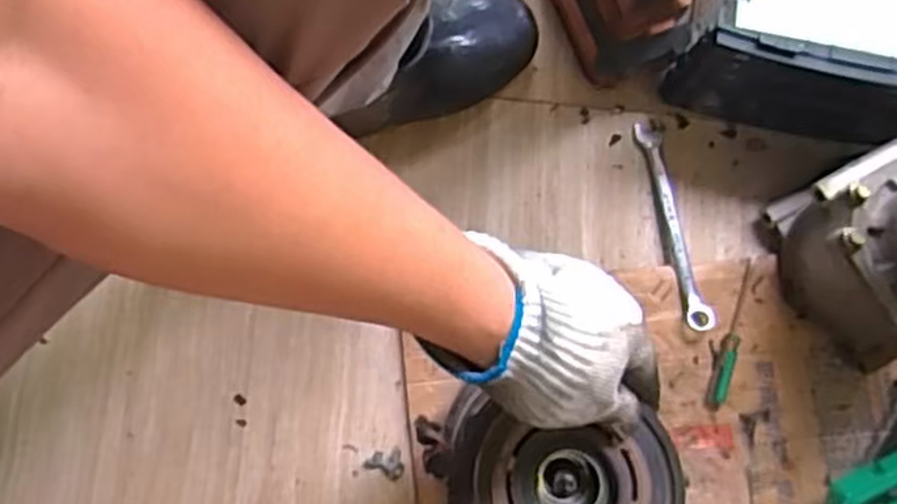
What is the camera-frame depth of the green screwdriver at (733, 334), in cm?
67.0
